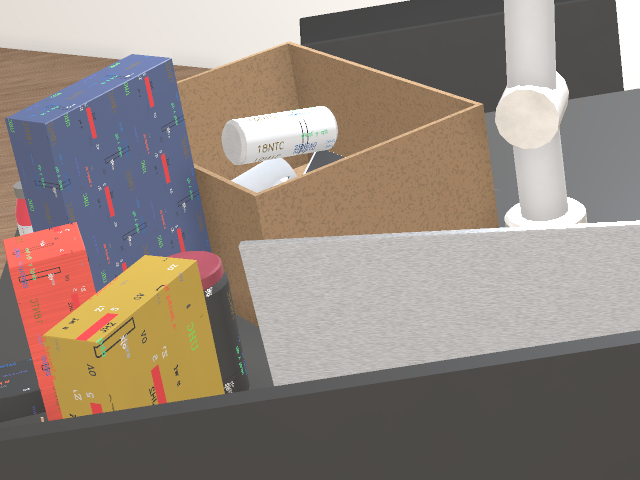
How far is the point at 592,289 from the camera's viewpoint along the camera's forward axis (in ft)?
4.843

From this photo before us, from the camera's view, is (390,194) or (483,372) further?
(390,194)

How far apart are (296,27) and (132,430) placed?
3739 millimetres

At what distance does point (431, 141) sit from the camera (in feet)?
6.146

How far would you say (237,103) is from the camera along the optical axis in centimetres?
219.2

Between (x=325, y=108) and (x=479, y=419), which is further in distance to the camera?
(x=325, y=108)

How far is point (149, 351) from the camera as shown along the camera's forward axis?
4.919ft

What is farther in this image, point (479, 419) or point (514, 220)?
point (514, 220)

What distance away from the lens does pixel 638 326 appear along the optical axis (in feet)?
4.883

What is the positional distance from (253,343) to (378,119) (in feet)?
1.258

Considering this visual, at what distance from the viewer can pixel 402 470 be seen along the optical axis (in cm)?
136.3

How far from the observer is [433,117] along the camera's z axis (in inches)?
78.08

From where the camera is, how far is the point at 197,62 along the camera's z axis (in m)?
5.311

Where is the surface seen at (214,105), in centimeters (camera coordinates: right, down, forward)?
(-13.3, -17.0, 217.3)

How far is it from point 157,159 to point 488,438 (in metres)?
0.603

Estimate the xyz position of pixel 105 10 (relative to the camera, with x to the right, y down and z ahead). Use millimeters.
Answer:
(-680, -727, 5464)

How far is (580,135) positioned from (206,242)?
0.581 m
